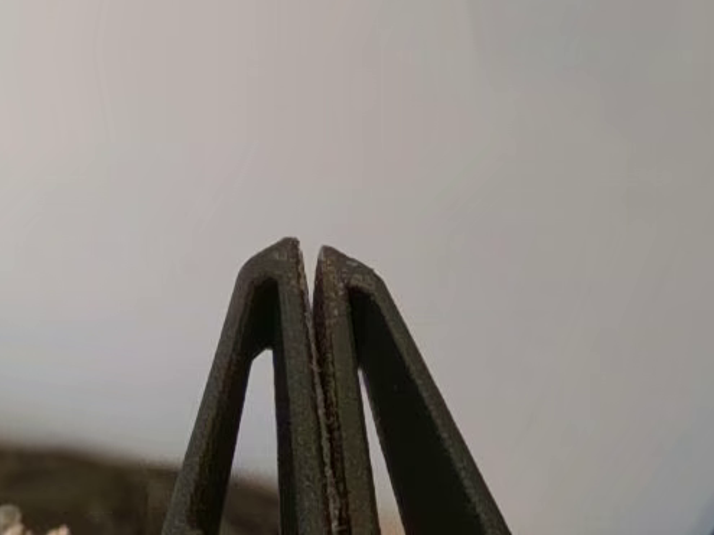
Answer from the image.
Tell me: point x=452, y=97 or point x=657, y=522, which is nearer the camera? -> point x=452, y=97
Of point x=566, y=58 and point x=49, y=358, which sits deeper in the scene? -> point x=49, y=358
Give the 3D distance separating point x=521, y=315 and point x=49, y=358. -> 36.6 cm
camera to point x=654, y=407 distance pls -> 79.8 cm
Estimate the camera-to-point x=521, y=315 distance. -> 72.3 cm
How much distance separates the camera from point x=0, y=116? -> 58.3 cm
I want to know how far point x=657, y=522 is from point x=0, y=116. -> 68.3 cm
